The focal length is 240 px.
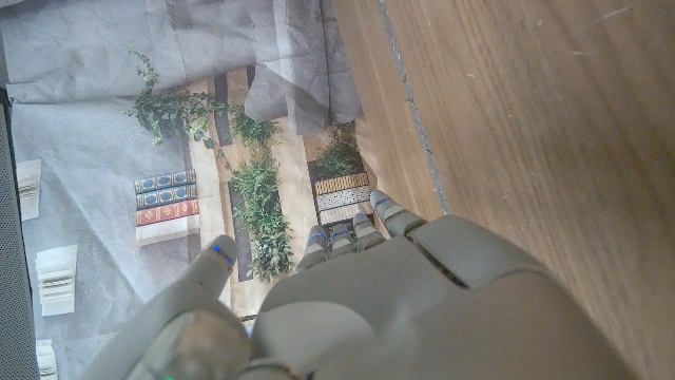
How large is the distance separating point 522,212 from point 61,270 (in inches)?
31.05

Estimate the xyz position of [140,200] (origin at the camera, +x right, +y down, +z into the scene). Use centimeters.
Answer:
(-42.4, 0.9, 52.3)

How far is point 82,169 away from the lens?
1.773 feet

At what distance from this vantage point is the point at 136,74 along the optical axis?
58.8cm

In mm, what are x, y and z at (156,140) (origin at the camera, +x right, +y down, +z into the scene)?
(-396, -113, 532)

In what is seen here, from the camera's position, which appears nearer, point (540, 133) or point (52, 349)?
point (540, 133)

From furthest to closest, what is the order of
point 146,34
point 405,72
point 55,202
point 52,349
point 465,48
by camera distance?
point 146,34 > point 55,202 > point 52,349 > point 405,72 > point 465,48

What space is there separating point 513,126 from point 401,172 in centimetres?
23.6

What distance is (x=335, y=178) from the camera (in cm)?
51.3

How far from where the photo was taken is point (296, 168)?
0.512m

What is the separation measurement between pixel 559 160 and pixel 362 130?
0.433 metres

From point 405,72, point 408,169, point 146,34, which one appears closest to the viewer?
point 405,72

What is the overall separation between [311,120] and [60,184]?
58.7 cm

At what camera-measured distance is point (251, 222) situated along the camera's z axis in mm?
515

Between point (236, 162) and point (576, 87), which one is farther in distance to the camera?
point (236, 162)

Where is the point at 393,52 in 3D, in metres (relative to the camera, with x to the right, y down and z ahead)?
(0.074, -0.158, 0.284)

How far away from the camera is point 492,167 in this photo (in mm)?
171

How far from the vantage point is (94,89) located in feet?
1.917

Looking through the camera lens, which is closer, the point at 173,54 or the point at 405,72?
the point at 405,72

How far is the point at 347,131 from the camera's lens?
1.750 feet

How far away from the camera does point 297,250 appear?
504 mm

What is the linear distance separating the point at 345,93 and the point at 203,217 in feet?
1.344

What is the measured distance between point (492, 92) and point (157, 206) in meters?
0.616
